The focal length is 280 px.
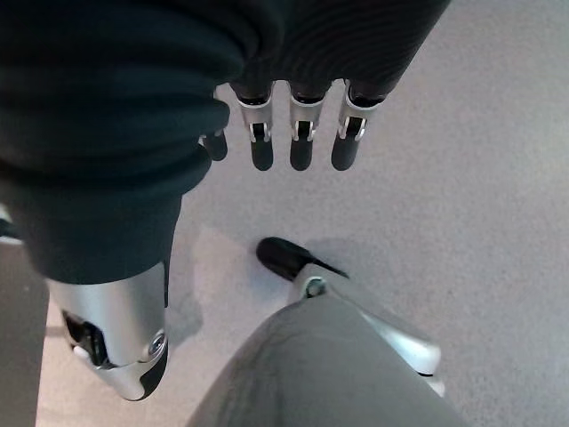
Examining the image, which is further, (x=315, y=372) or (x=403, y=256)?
(x=403, y=256)

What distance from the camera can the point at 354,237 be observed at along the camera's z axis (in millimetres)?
580

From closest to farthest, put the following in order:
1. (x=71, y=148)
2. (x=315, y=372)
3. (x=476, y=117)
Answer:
(x=71, y=148) → (x=315, y=372) → (x=476, y=117)

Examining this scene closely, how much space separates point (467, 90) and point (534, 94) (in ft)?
0.423

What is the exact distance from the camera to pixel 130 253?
0.282 feet

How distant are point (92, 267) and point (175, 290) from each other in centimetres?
55.2

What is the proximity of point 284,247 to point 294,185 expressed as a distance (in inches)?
5.49

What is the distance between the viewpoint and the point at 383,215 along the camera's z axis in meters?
0.576

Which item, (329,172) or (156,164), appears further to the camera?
(329,172)

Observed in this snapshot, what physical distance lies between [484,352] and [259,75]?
0.648 m

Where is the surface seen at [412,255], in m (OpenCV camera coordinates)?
(0.277, 0.057, 0.560)

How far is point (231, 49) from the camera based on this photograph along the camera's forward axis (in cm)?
6.4

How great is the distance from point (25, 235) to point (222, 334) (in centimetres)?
54.7

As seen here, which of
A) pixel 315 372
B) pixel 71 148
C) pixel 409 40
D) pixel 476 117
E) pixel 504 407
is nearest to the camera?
pixel 71 148

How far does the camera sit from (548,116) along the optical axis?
553 millimetres

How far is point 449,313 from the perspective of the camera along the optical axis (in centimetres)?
53.8

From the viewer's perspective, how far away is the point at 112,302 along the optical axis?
3.94 inches

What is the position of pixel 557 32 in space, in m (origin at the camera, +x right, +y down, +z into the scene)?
(0.599, -0.409, 0.570)

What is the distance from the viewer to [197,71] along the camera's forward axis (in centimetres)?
6.2

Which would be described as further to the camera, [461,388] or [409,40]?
[461,388]

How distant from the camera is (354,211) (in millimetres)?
586

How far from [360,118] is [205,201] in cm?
51.5

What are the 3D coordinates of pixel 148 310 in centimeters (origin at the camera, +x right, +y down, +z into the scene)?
(-5.0, 3.4, 11.3)
